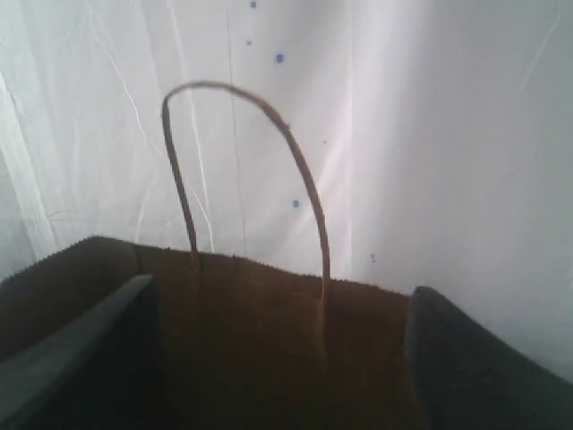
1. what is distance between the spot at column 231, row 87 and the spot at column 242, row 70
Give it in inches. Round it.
1in
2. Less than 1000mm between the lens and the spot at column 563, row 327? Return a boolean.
true
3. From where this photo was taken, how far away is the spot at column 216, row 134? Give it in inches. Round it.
22in
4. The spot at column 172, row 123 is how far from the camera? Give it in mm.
588mm
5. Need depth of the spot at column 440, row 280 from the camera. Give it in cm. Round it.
53cm
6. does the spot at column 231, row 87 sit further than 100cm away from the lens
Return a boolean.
false
